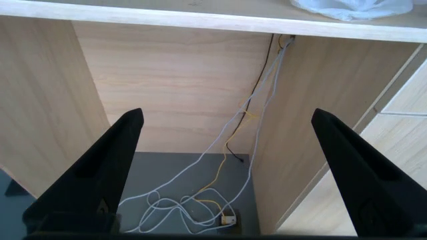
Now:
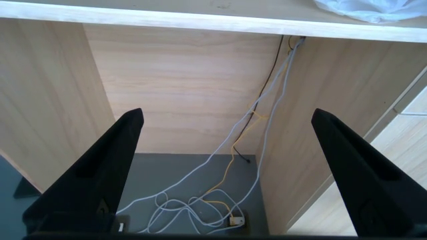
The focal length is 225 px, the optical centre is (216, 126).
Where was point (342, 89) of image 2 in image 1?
[328, 88]
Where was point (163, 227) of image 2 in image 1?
[154, 225]
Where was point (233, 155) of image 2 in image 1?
[225, 154]
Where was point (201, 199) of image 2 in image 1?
[193, 197]
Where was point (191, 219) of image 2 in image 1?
[183, 218]
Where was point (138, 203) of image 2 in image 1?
[130, 201]
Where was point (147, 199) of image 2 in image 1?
[139, 197]
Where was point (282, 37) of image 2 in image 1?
[272, 35]
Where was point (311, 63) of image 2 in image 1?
[300, 62]
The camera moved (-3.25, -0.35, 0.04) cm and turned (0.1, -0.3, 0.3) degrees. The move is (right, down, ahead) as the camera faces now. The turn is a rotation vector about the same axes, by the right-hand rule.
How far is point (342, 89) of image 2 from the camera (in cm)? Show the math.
Same point in image 1: (328, 88)
Lens distortion: small
Corrected for the turn = (328, 88) rotated by (-0.1, 0.3, -0.3) degrees = (329, 88)
Parallax in x = 329 - 342 = -13 px
Pixels from centre = 329 - 216 = 113 px
Depth = (focal length · move right - pixels from centre · move ahead) / parallax = (225 · (-3.25) - 113 · 0.04) / (-13) = (-731.25 - 4.52) / (-13) = -735.77 / (-13) = 56.6 cm
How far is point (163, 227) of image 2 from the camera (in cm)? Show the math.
Same point in image 1: (154, 225)
Lens distortion: small
Corrected for the turn = (154, 225) rotated by (-0.1, 0.3, -0.3) degrees = (156, 226)
Parallax in x = 156 - 163 = -7 px, too small to triangulate
Depth ≈ 106.6 cm
